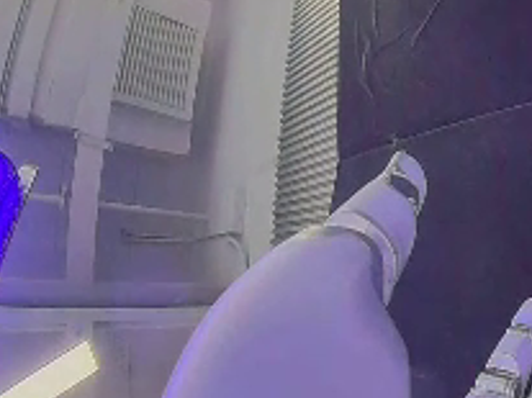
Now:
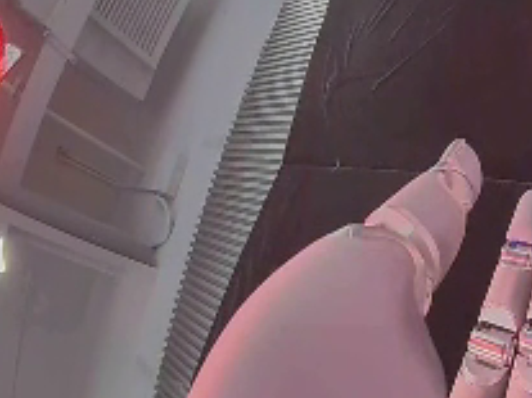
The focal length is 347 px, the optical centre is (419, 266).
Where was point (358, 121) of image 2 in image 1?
[407, 85]
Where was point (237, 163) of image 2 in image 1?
[295, 175]
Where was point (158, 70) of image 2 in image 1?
[194, 120]
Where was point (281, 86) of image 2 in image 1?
[316, 82]
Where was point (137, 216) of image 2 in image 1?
[213, 264]
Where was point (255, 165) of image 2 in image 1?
[313, 171]
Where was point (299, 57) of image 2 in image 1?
[326, 47]
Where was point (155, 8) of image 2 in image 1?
[173, 64]
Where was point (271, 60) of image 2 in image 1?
[299, 62]
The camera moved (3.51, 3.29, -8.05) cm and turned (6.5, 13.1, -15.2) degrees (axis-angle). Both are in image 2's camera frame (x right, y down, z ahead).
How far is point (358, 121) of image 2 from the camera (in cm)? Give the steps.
Same point in image 1: (407, 85)
Lens distortion: too large to triangulate
Depth ≈ 105.2 cm
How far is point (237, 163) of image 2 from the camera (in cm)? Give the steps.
Same point in image 1: (295, 175)
Lens distortion: too large to triangulate
Depth ≈ 139.2 cm
